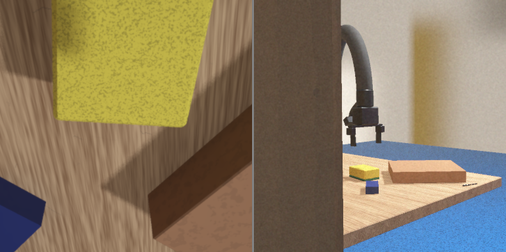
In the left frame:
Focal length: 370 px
Q1. What's the camera's distance to point (244, 183)?
A1. 0.176 metres

Q2. What distance is the sponge seen at (128, 44) from the camera at?
A2. 0.136 metres

Q3. Tell me the distance from the viewpoint to point (135, 87).
A3. 0.146 metres

Q4. Point (206, 209) is how far from the camera?
A4. 0.185 metres

